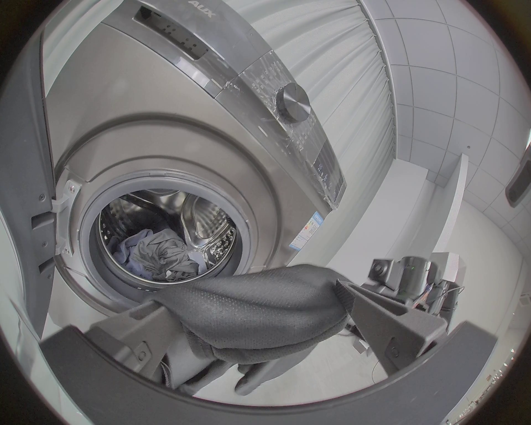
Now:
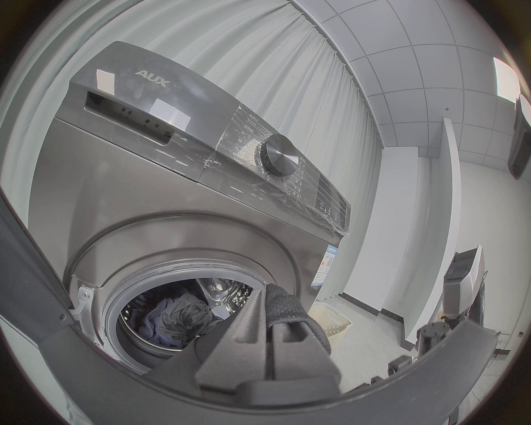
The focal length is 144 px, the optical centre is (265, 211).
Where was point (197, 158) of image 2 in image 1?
[220, 78]
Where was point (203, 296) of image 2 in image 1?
[183, 237]
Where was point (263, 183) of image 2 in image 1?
[272, 120]
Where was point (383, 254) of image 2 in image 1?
[362, 256]
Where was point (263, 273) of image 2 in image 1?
[248, 212]
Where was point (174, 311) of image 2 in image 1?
[152, 242]
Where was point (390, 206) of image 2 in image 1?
[383, 214]
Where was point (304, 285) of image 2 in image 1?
[282, 242]
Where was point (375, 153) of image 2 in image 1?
[386, 160]
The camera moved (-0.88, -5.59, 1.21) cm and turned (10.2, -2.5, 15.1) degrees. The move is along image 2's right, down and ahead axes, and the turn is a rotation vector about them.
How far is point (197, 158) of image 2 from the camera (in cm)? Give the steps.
Same point in image 1: (220, 78)
Lens distortion: too large to triangulate
Estimated depth ~ 14.3 cm
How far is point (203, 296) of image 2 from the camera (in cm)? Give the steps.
Same point in image 1: (183, 237)
Lens distortion: too large to triangulate
Estimated depth ~ 47.6 cm
